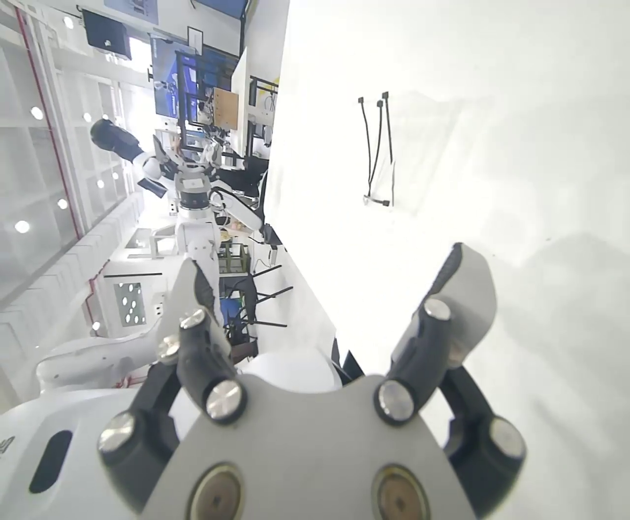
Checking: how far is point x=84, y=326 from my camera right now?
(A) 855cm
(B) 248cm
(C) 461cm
C
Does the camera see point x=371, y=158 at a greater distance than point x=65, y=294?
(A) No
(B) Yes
A
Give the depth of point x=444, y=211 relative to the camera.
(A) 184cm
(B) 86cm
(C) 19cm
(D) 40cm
C
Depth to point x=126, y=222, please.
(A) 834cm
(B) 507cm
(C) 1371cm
B
